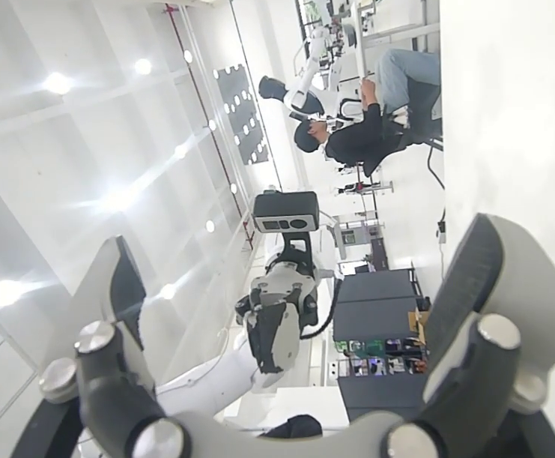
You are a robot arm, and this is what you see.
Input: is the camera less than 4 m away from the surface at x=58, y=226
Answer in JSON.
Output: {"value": false}
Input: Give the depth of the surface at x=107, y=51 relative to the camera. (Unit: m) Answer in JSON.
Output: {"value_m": 5.59}
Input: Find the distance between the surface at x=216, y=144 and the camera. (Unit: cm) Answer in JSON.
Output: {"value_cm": 744}
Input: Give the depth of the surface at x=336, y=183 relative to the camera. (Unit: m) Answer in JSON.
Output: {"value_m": 6.80}
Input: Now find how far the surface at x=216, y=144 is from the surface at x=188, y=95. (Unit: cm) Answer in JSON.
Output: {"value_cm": 116}
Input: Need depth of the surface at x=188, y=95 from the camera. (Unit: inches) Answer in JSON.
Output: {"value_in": 271}
